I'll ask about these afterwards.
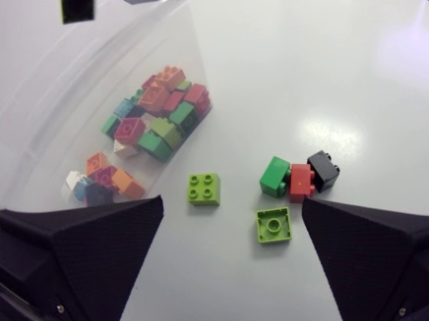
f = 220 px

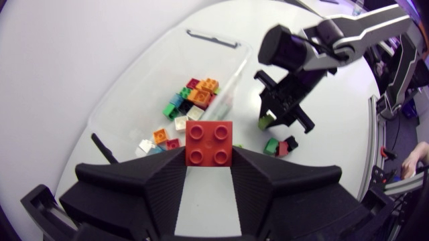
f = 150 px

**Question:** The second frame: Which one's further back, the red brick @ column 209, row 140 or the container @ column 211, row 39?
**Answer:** The container.

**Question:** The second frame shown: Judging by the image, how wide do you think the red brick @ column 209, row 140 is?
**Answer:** 0.03m.

